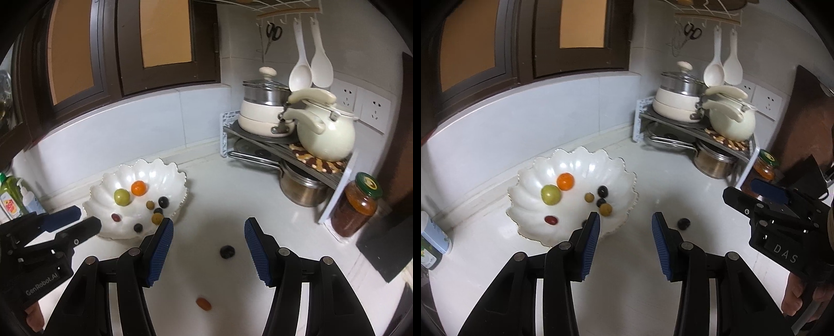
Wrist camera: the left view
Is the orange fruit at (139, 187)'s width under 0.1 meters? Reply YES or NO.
YES
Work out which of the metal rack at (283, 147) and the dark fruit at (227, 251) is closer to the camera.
Looking at the metal rack at (283, 147) and the dark fruit at (227, 251), the camera sits closer to the dark fruit.
